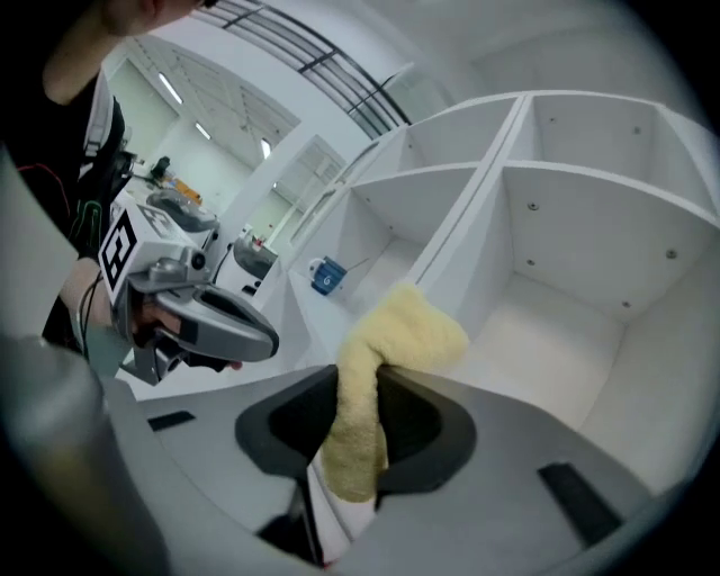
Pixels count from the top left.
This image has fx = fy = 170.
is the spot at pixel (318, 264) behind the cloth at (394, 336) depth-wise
Yes

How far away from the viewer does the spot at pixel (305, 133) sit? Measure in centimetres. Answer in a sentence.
Along the camera's viewing axis, the spot at pixel (305, 133) is 146.7 centimetres out.

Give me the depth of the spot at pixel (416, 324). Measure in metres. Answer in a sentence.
The distance between the lens and the spot at pixel (416, 324) is 0.111 metres.

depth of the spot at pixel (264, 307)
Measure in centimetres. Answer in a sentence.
The distance between the lens and the spot at pixel (264, 307) is 48.5 centimetres.

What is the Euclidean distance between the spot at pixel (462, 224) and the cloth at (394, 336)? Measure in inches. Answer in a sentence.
As the crow flies, the spot at pixel (462, 224) to the cloth at (394, 336) is 5.2 inches.

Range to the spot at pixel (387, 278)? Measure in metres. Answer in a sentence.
From the viewpoint of this photo, the spot at pixel (387, 278) is 0.536 metres away.

